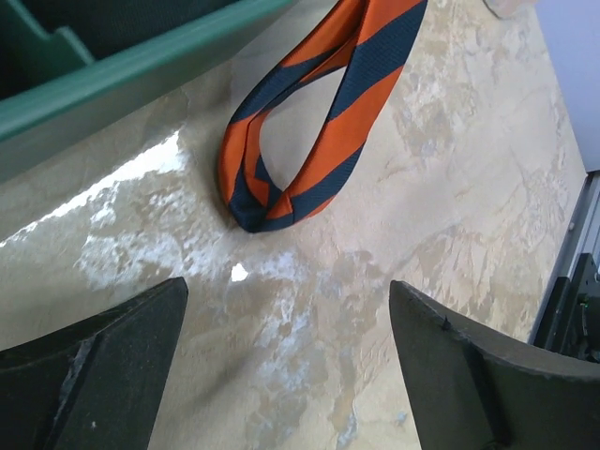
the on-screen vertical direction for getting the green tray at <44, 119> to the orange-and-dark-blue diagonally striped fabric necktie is up
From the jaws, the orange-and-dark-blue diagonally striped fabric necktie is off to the right as seen in the photo.
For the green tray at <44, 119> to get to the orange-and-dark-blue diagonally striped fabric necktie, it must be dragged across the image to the right.
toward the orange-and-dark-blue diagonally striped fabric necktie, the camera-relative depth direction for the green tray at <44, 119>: farther
